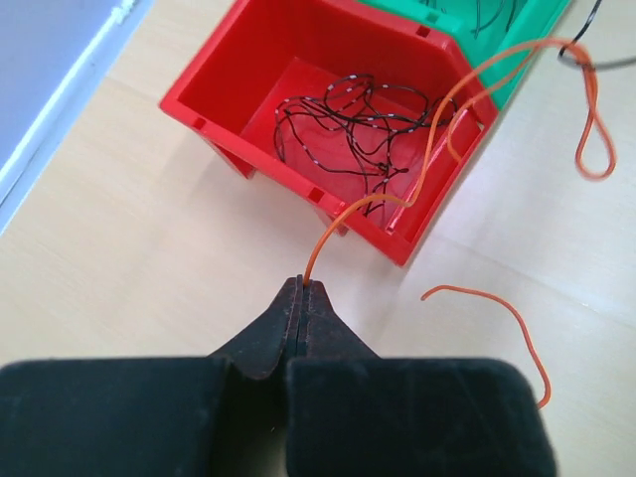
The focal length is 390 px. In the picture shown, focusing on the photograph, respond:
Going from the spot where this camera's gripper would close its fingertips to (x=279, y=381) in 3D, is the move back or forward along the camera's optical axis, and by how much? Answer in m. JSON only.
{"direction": "back", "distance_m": 0.108}

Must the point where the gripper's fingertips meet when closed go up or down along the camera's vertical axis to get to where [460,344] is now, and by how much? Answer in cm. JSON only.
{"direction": "down", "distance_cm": 4.9}

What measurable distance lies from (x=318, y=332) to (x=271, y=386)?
0.141ft

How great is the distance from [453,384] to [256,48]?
0.289 m

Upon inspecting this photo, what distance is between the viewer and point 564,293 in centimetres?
24.6

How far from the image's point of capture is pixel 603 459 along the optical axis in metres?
0.224

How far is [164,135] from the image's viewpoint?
332 millimetres

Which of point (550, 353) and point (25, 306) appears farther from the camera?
point (25, 306)

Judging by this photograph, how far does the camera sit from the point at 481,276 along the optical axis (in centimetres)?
25.8

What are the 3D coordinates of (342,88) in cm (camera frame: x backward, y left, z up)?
(-30.3, -1.7, 12.1)

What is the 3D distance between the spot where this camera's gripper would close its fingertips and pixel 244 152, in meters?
0.108

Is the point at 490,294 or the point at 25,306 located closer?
the point at 490,294

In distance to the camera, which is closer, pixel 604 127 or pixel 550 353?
pixel 550 353

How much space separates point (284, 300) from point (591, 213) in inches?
9.27

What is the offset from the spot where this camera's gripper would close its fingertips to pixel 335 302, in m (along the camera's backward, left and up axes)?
(-0.124, -0.016, -0.025)

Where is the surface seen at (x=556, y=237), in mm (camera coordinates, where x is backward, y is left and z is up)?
(-254, -156, 5)

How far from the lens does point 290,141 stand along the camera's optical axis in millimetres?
305

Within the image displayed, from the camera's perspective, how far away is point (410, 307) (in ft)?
0.863

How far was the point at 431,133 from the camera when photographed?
0.806 ft

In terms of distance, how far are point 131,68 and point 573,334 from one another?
415mm

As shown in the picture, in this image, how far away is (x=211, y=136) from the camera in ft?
0.759

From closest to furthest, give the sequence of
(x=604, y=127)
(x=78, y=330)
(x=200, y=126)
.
(x=200, y=126), (x=604, y=127), (x=78, y=330)

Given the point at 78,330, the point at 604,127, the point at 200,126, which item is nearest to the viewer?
the point at 200,126

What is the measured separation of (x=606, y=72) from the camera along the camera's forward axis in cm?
27.0

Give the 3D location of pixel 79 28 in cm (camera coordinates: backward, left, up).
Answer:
(-36.6, 22.9, 20.5)

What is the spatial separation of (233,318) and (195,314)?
3.1 cm

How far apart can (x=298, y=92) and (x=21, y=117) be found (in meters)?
0.265
